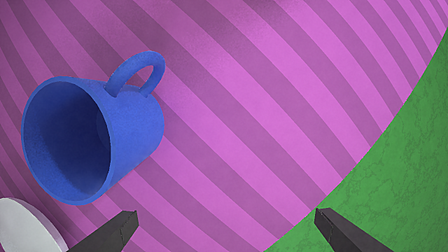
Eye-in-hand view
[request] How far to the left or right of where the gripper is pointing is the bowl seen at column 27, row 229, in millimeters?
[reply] left: 303 mm
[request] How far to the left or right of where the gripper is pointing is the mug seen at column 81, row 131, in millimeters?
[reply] left: 134 mm
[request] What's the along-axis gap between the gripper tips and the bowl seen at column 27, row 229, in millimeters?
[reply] 104 mm
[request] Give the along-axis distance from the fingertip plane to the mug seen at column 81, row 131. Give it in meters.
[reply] 0.075 m
